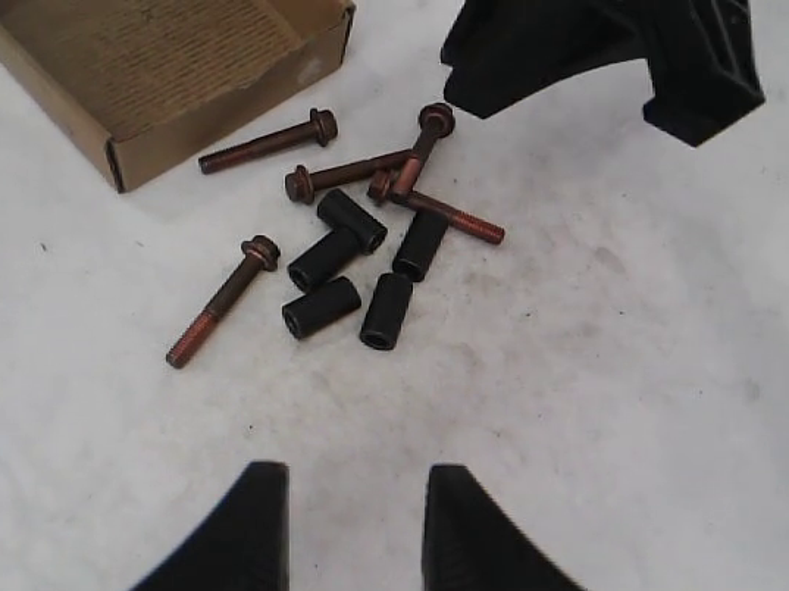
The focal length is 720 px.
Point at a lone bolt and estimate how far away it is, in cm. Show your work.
Location: (221, 302)
Opposite edges: (166, 356), (272, 241)
Size in the image = √((272 - 166)² + (356 - 241)²) = 156 px
Real size ≈ 7.2 cm
Depth = focal length · real size / size in the image = 720 · 7.2 / 156 = 33.2 cm
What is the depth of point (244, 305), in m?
0.341
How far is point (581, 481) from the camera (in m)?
0.327
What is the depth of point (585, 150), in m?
0.410
